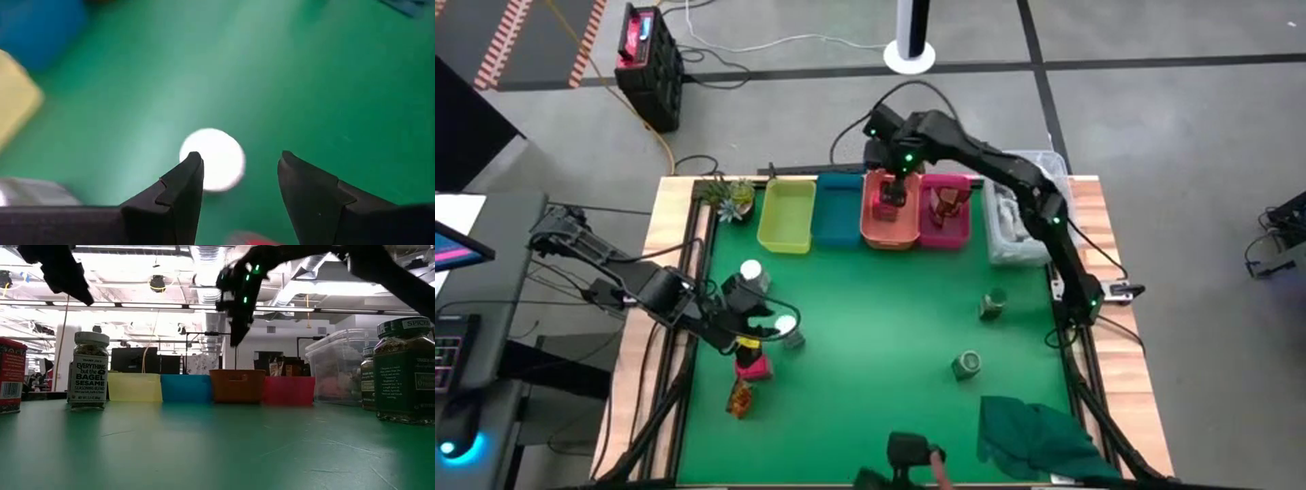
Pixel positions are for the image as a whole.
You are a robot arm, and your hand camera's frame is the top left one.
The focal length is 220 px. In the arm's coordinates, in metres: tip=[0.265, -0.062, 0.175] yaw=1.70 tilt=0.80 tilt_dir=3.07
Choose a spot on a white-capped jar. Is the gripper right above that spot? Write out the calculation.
White-capped jar: at (212, 160)
Going straight down, the gripper lands at: (216, 184)
Offset right in the image ≈ -0.004 m
Offset up in the image ≈ 0.019 m
Image right, in the arm's axes = (cos(yaw), sin(yaw)) = (cos(1.70), sin(1.70)) = (-0.129, 0.992)
Image up, in the arm's axes = (-sin(yaw), cos(yaw)) = (-0.992, -0.129)
Move = offset right · image right + offset up · image up = -0.004 · (-0.129, 0.992) + 0.019 · (-0.992, -0.129) = (-0.018, -0.006) m
Target = tip + move = (0.265, -0.062) + (-0.018, -0.006) = (0.247, -0.068) m
Length of the move = √((-0.018)² + (-0.006)²) = 0.019 m
Lined up (within 0.02 m)? 0.019 < 0.02, so yes
